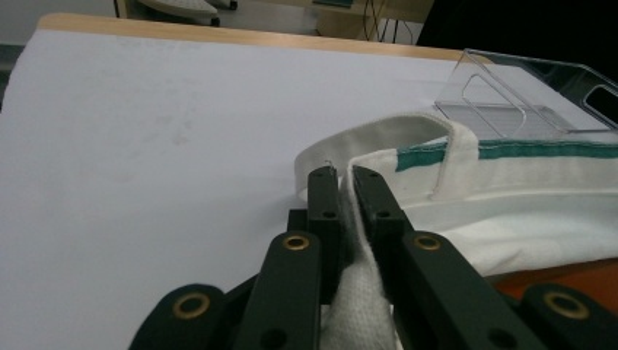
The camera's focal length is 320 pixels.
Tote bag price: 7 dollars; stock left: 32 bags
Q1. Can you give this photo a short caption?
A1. A black gripper pinches pale fabric above a white-covered table.

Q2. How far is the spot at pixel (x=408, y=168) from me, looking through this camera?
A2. 14.4 cm

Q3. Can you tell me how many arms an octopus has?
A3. An octopus has eight arms.

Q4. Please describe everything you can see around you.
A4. My black gripper is holding a piece of pale fabric that has a loop and a coloured stripe along its edge. It is over a table covered with a white sheet, with a clear plastic container at the upper right and something orange-red at the lower right. Past the table's wooden edge, a few cables and part of a pale chair-like base are visible.

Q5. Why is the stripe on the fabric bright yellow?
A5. It isn't yellow; the stripe is green.

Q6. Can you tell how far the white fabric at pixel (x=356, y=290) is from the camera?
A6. 7.6 cm

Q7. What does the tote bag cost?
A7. 7 dollars.

